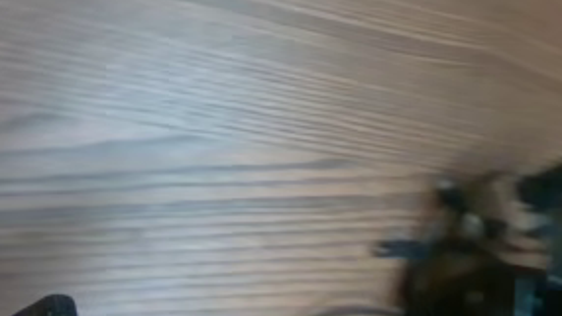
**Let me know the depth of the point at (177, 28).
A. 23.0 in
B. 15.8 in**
B.

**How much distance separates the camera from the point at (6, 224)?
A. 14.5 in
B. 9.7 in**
A.

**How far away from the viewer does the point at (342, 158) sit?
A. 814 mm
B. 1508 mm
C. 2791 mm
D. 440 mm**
D.

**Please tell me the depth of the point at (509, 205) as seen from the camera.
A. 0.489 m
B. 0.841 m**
A.

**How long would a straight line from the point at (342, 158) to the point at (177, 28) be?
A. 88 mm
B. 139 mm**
B.

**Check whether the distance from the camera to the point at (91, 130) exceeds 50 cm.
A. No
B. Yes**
A.

